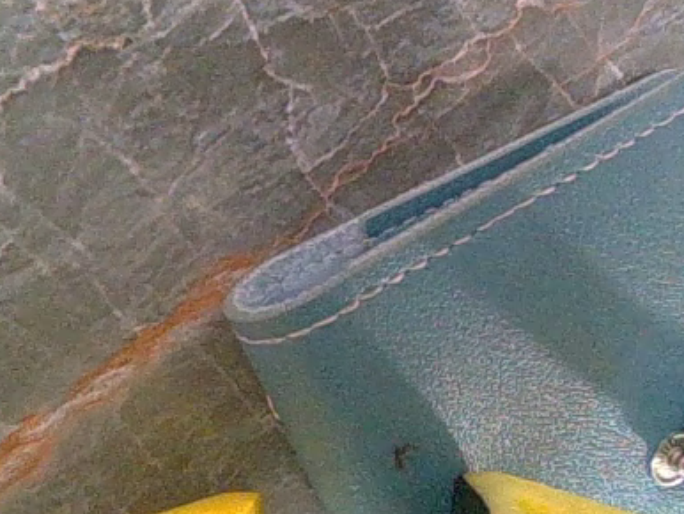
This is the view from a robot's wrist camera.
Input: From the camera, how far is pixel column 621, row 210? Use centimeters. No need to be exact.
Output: It's roughly 8 cm from the lens.
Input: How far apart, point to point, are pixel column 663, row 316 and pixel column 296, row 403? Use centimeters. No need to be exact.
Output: I'd say 5 cm.
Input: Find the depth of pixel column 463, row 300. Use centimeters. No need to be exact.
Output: Somewhere near 8 cm.
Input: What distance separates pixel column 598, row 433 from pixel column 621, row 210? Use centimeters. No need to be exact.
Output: Around 3 cm, point to point.
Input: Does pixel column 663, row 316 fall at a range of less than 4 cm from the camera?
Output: no
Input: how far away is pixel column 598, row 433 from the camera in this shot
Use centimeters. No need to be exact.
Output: Depth: 9 cm.
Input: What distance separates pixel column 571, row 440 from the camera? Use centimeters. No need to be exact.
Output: It's roughly 9 cm from the lens.
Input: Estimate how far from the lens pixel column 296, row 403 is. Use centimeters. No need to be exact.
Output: It's about 8 cm away.
